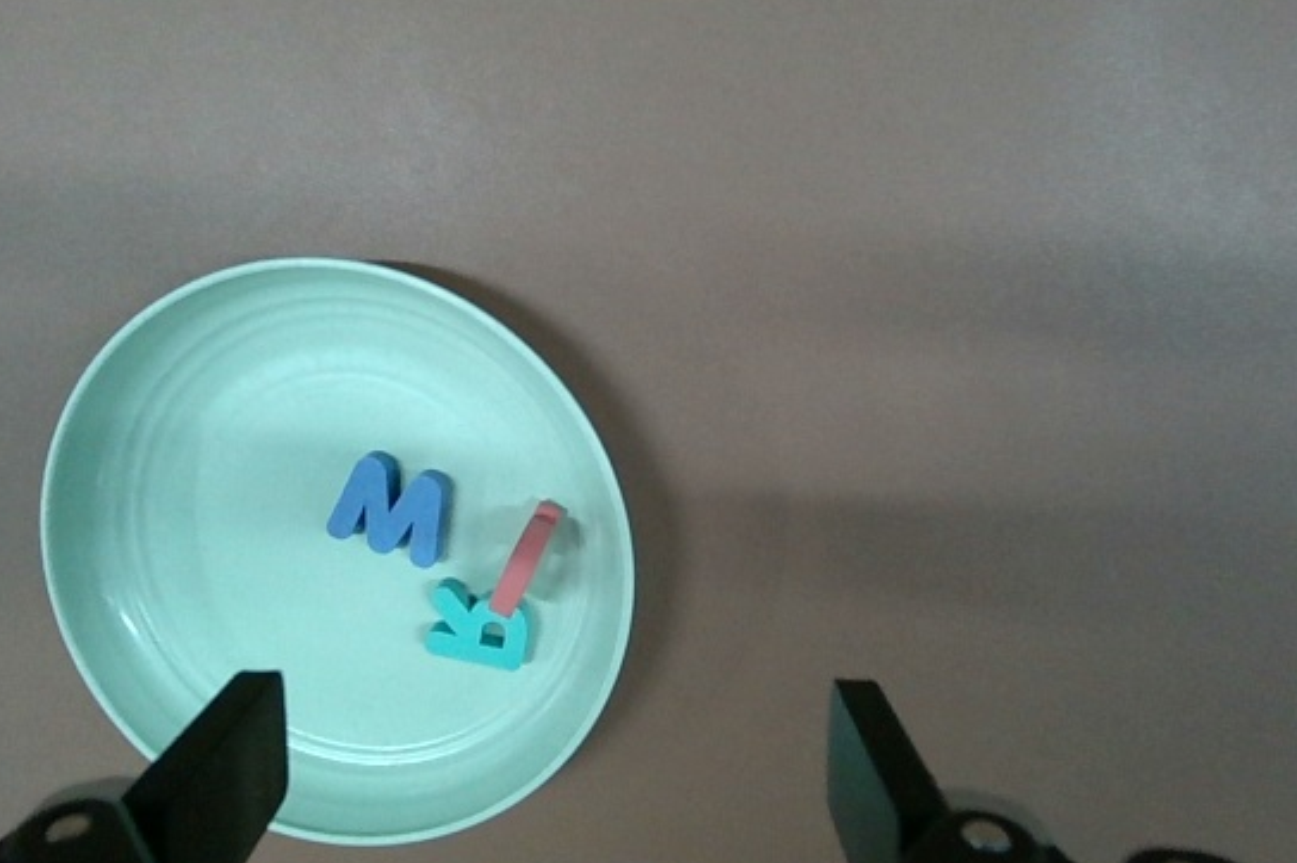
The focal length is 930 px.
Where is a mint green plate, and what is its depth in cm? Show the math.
Pixel: (211, 437)
Endpoints: (72, 394), (606, 700)
Apparent size = √((606 - 72)² + (700 - 394)²) = 615 px
Physical size ≈ 19.9 cm
Distance = focal length × physical size / apparent size = 930 × 19.9 / 615 = 30.1 cm
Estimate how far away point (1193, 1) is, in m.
0.27
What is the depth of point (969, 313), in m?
0.29
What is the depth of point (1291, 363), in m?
0.28
